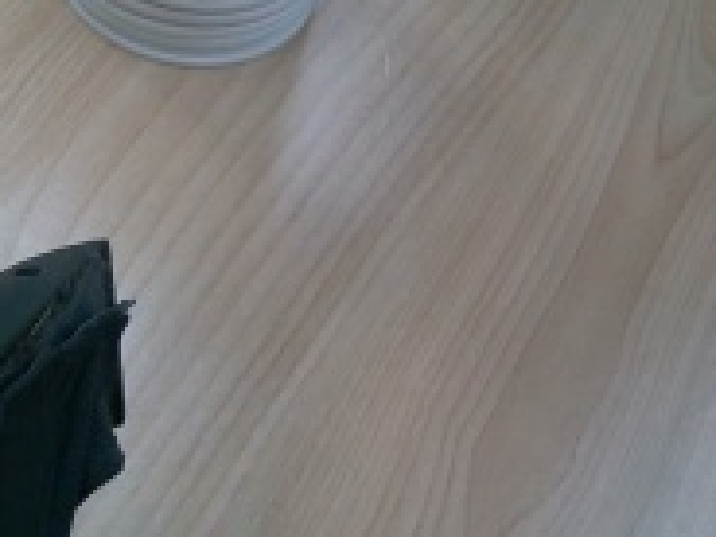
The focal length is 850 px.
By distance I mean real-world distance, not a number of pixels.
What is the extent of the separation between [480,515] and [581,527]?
0.96 inches

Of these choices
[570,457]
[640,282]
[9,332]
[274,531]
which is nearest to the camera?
[9,332]

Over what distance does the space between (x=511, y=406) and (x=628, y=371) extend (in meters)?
0.034

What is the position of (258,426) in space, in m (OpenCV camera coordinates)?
(-0.022, 0.034, 0.184)

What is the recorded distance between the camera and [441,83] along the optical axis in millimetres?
237

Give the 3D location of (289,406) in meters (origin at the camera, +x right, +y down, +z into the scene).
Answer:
(-0.015, 0.031, 0.188)

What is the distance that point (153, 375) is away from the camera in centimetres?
18.3

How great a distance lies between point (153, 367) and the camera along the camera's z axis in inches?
7.24

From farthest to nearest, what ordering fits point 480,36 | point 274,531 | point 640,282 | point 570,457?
1. point 480,36
2. point 640,282
3. point 570,457
4. point 274,531

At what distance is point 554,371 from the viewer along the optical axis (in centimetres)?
20.7

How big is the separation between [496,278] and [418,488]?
5.8 centimetres

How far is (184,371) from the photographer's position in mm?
185

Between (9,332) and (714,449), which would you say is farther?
(714,449)

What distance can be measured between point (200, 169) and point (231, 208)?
13 mm

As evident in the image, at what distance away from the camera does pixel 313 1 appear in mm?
232

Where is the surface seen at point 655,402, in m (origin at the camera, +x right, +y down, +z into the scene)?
(0.074, 0.033, 0.210)

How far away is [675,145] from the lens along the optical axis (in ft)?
0.811

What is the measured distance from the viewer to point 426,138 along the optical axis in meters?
0.228

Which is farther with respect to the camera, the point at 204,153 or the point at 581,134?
the point at 581,134

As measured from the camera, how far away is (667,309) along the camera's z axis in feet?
0.730

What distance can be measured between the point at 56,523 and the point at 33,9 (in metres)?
0.170

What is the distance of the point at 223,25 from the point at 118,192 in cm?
4.9
